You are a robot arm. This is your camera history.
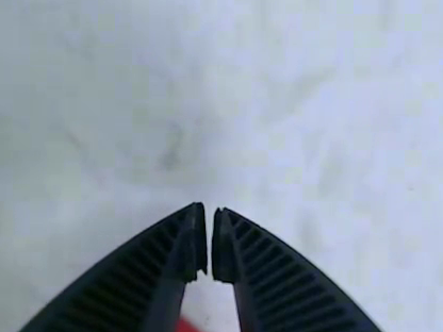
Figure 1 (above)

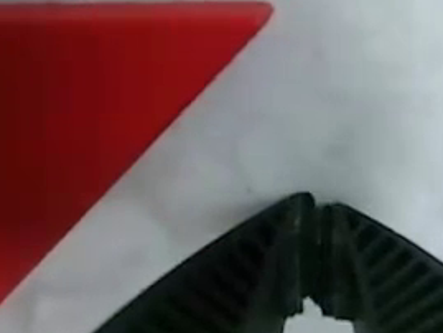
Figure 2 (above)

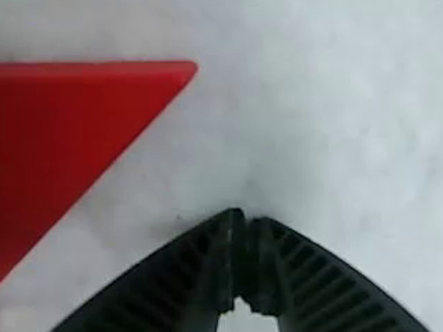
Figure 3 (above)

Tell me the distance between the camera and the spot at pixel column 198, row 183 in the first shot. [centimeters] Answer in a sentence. The z-distance from the camera to the spot at pixel column 198, row 183 in the first shot is 13.2 centimeters.
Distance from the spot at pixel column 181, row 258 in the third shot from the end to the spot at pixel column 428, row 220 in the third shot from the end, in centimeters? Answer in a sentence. The real-world distance between the spot at pixel column 428, row 220 in the third shot from the end and the spot at pixel column 181, row 258 in the third shot from the end is approximately 7.0 centimeters.
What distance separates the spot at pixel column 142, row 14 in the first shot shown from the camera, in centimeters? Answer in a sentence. The estimated depth of the spot at pixel column 142, row 14 in the first shot shown from the camera is 11.9 centimeters.
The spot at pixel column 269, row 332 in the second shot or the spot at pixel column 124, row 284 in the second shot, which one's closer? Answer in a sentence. Between the spot at pixel column 124, row 284 in the second shot and the spot at pixel column 269, row 332 in the second shot, the one that comes first in depth is the spot at pixel column 269, row 332 in the second shot.
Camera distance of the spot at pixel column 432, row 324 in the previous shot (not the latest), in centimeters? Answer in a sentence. The camera depth at the spot at pixel column 432, row 324 in the previous shot (not the latest) is 9.1 centimeters.
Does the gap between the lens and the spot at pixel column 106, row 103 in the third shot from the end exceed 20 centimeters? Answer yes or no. No
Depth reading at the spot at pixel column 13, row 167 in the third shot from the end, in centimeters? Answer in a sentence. Along the camera's viewing axis, the spot at pixel column 13, row 167 in the third shot from the end is 13.4 centimeters out.
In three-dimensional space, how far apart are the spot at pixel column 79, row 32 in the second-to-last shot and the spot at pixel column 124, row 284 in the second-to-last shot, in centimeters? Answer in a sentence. Taking depth into account, the spot at pixel column 79, row 32 in the second-to-last shot and the spot at pixel column 124, row 284 in the second-to-last shot are 4.7 centimeters apart.
